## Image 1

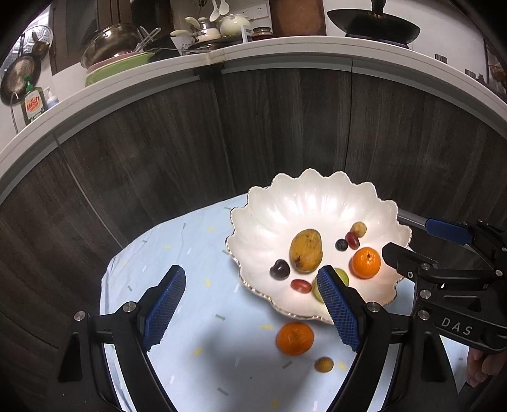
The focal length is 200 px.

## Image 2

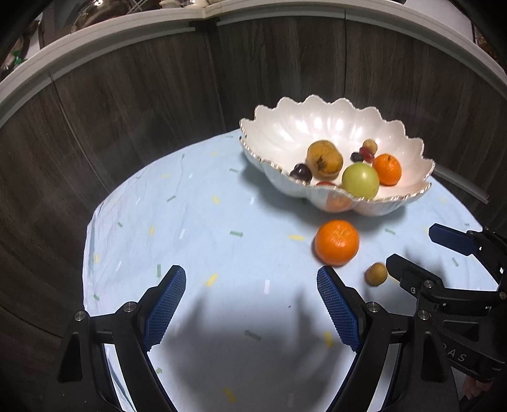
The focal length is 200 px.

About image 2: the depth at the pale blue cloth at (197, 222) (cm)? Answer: around 23 centimeters
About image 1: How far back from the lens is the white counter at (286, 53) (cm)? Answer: around 32 centimeters
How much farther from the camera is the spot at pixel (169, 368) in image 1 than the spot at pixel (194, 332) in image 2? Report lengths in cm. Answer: 4 centimeters
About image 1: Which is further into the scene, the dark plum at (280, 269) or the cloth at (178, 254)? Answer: the cloth
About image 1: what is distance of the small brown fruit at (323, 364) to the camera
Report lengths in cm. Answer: around 17 centimeters
